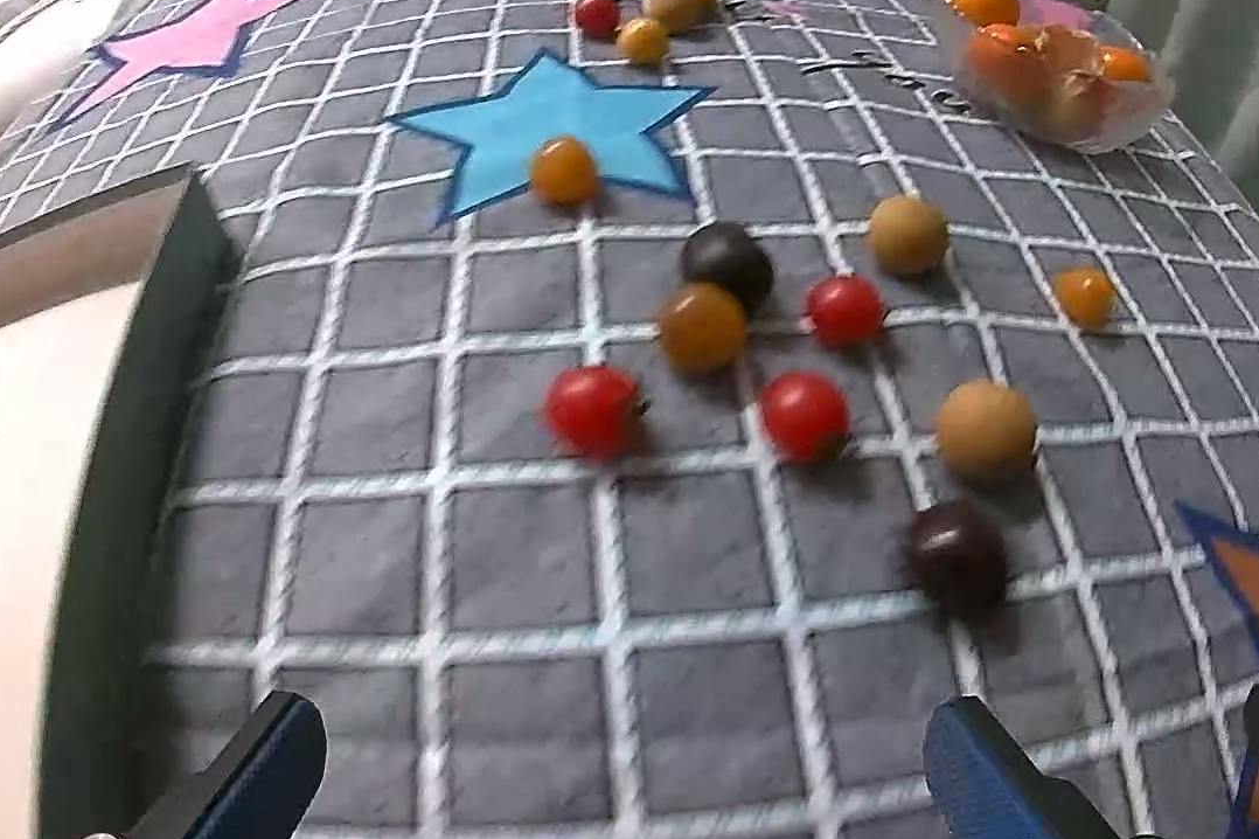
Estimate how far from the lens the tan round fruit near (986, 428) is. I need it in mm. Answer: 157 millimetres
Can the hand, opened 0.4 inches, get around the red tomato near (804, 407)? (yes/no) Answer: no
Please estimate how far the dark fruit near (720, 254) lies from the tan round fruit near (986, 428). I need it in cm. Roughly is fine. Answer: 8 centimetres
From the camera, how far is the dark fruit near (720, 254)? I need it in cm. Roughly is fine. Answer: 19 centimetres
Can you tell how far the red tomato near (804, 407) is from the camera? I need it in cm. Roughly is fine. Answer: 16 centimetres
